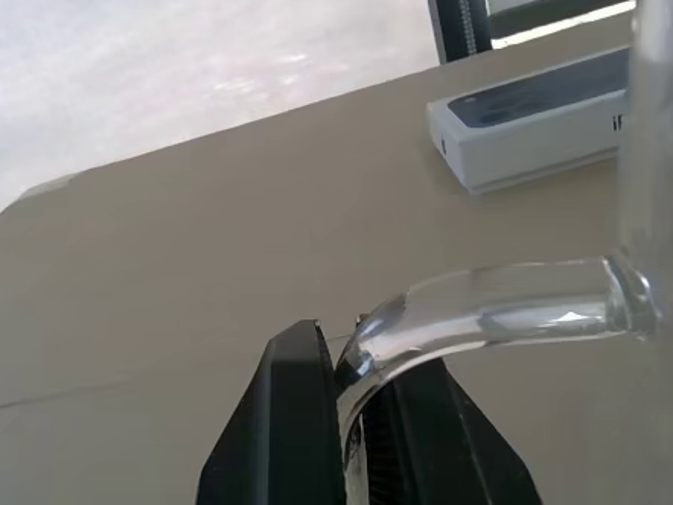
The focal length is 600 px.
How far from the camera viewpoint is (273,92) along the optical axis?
778mm

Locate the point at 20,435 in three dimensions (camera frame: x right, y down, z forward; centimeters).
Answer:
(-14.9, 8.6, 26.7)

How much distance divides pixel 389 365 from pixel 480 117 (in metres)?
0.27

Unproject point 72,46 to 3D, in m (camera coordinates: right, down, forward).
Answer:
(-0.317, -0.249, 0.715)

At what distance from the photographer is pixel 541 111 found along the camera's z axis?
309 mm

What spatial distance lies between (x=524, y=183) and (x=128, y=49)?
567mm

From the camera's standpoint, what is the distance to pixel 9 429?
0.27m

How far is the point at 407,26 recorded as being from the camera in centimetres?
75.9

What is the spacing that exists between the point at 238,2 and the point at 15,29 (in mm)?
264

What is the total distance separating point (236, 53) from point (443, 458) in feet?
2.45

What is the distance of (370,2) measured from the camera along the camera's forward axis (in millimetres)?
742

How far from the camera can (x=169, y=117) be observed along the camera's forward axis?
773 millimetres

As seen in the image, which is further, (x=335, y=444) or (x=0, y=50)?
(x=0, y=50)

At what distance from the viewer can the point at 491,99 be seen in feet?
1.15

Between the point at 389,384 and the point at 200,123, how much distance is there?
2.475 ft

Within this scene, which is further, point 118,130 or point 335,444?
point 118,130

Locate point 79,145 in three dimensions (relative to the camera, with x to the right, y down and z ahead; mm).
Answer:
(-334, -141, 771)

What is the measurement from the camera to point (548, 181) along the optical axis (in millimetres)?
333

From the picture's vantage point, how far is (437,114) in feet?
1.15

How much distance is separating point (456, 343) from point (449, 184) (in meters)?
0.29
